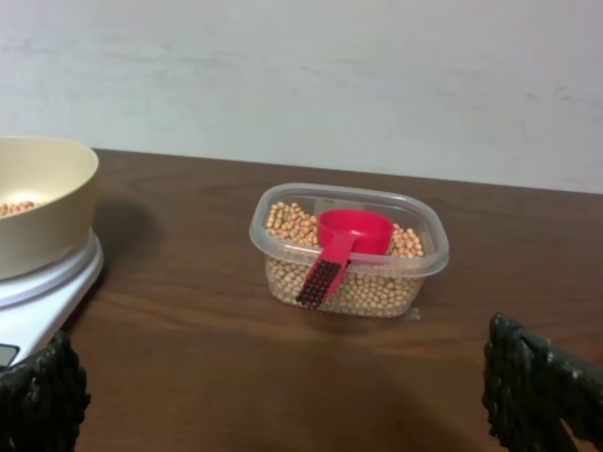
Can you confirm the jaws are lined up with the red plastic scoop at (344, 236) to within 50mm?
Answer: no
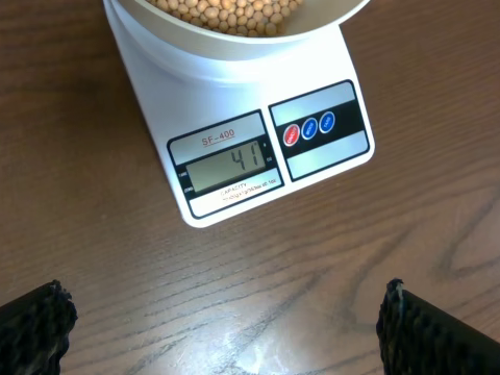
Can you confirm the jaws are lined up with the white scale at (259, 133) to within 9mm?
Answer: no
